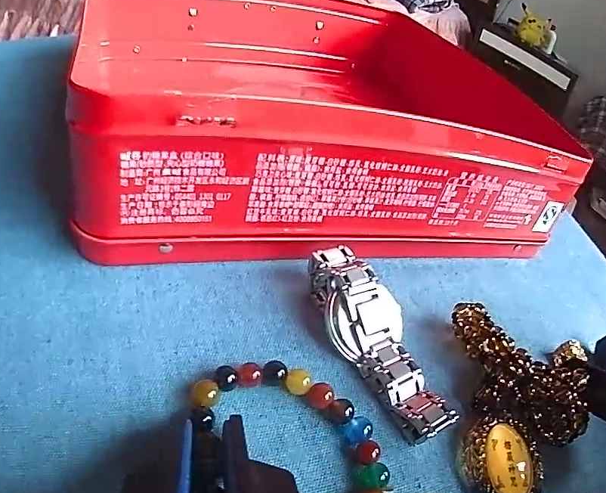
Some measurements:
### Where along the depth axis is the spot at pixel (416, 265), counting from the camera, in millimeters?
Maybe 206mm.

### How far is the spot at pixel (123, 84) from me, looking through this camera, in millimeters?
Its depth is about 281mm.

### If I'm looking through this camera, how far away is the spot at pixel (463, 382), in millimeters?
I'd estimate 161mm.

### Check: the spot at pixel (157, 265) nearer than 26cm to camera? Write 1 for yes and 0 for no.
1

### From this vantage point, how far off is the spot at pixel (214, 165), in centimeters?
It's roughly 14.5cm from the lens.

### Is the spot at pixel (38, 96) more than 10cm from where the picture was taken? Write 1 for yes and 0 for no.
1

